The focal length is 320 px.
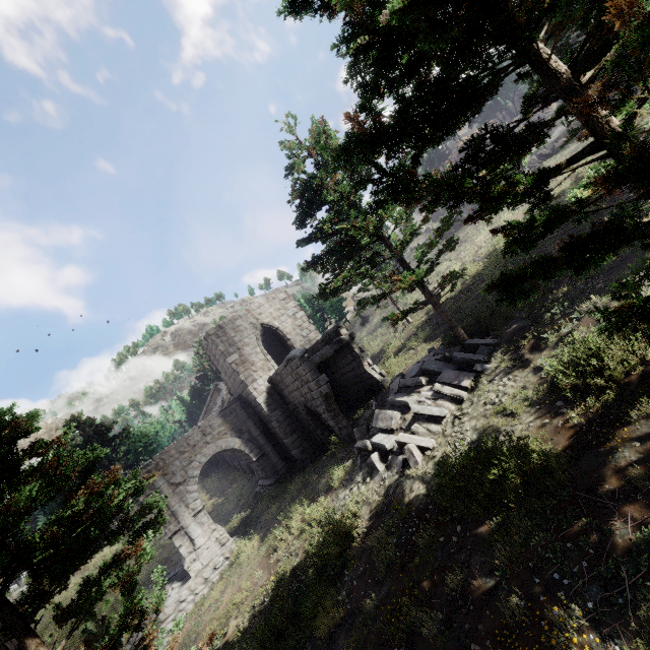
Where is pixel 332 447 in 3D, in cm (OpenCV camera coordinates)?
(39, 633, 1680)

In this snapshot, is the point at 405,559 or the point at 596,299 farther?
the point at 596,299

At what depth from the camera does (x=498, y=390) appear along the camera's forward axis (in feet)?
29.1

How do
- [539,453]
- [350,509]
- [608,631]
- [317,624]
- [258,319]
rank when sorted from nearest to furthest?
1. [608,631]
2. [539,453]
3. [317,624]
4. [350,509]
5. [258,319]

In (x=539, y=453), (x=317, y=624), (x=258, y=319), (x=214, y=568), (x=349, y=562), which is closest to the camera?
(x=539, y=453)

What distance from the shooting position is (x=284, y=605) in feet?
30.1

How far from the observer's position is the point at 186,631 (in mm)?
13844

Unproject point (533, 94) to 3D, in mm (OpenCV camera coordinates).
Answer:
(3055, -3368, 4758)

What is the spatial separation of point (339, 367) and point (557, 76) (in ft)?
52.9

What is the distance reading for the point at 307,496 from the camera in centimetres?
1473

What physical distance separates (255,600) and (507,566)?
9.93 meters

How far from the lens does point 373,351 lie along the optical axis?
25750mm

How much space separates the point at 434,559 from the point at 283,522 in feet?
28.9

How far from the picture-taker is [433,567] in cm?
608

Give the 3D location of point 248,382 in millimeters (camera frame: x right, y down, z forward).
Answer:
(-4490, 3360, 19031)

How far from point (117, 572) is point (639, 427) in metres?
10.6

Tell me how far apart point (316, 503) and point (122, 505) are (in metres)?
8.21

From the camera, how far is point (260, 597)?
37.0ft

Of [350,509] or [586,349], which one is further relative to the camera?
[350,509]

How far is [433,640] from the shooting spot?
16.5ft

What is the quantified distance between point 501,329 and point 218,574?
17379mm

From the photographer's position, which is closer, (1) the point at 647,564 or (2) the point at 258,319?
(1) the point at 647,564

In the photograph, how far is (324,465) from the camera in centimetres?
1628
